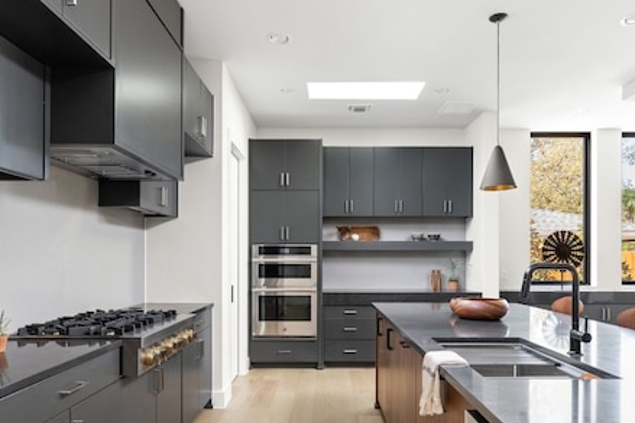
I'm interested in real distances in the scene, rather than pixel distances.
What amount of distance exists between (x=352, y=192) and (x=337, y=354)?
75.5 inches

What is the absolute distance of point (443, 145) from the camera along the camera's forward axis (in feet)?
20.5

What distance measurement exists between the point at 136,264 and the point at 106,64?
202 cm

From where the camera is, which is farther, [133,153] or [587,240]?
[587,240]

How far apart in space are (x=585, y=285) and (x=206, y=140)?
16.5 ft

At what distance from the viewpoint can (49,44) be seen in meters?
2.01

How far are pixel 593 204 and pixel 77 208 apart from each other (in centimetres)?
578

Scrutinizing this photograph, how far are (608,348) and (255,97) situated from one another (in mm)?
3986

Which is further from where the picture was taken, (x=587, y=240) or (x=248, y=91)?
(x=587, y=240)

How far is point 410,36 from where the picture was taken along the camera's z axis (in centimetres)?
365

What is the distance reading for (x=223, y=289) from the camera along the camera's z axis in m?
4.02

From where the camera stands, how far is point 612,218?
600 centimetres

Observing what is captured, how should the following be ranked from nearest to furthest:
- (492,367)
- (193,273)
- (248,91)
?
(492,367) → (193,273) → (248,91)

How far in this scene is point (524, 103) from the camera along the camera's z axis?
16.9 feet

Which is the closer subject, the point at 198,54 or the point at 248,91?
the point at 198,54

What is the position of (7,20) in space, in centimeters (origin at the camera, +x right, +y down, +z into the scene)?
(-111, -68, 182)

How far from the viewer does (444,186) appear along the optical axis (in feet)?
19.4

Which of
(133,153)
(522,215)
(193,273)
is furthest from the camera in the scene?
(522,215)

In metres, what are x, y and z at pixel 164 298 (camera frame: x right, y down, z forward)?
(-1.26, 0.72, 4.00)

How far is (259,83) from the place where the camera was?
4628 millimetres

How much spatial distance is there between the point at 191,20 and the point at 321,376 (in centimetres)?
356

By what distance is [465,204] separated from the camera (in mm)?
5877

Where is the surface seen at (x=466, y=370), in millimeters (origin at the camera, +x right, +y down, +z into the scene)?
(497, 531, 1590)
